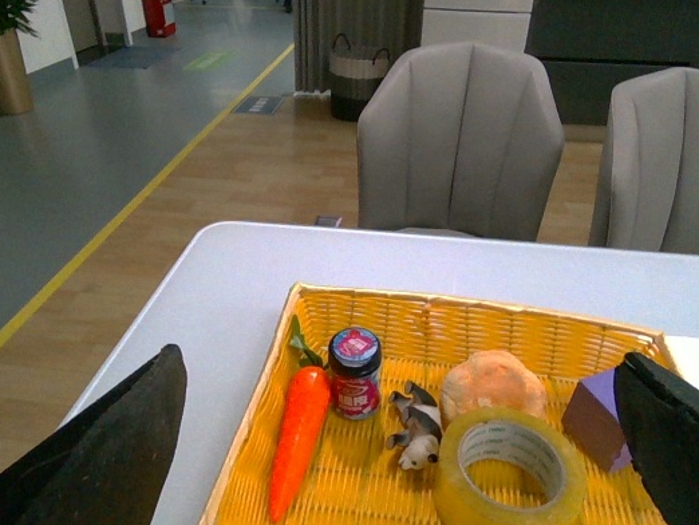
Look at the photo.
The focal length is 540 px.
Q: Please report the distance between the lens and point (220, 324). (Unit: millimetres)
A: 648 mm.
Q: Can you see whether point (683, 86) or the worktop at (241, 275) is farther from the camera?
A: Point (683, 86).
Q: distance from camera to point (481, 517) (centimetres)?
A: 37.4 cm.
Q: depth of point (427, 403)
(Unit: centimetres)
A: 48.0 cm.
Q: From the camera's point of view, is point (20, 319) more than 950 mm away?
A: Yes.
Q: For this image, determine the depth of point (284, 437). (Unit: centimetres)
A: 45.4 cm.
